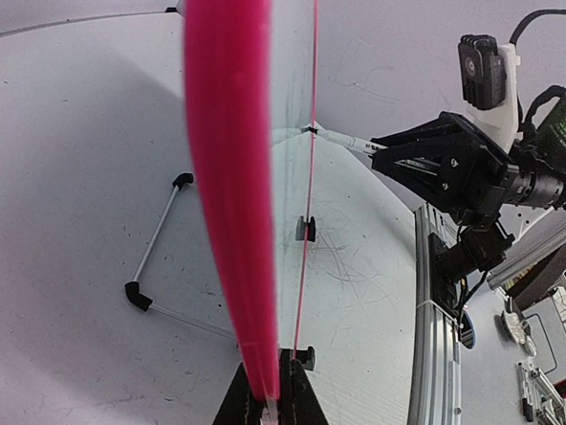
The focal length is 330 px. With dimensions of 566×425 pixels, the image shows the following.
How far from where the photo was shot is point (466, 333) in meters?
0.492

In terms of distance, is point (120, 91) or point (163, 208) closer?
point (163, 208)

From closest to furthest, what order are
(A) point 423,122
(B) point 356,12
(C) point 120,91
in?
(C) point 120,91 < (B) point 356,12 < (A) point 423,122

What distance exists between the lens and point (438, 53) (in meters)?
0.541

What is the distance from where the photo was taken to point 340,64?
0.618m

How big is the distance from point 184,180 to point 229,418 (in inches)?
11.59

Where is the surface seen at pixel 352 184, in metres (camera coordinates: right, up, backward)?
(0.126, 0.051, -0.580)

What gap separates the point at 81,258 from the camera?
0.218m

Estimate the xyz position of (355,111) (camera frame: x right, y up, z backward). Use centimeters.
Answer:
(15.3, 21.2, -65.4)

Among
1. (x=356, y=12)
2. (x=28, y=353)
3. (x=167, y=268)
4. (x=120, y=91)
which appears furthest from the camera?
(x=356, y=12)

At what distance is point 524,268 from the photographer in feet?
2.185

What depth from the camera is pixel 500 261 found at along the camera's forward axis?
1.499 feet

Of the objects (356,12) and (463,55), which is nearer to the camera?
(463,55)

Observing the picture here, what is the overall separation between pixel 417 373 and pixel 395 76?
538mm

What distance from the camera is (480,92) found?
0.656 feet

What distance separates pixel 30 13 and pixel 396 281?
0.697 metres

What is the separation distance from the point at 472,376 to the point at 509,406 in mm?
175

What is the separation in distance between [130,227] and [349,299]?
263 mm

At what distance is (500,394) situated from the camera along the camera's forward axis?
0.475 meters

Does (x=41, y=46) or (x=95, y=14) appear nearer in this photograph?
(x=41, y=46)

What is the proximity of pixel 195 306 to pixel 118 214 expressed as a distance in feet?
0.345

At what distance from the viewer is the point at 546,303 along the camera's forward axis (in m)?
1.416

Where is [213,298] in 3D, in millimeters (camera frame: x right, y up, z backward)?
(-60, -75, -274)
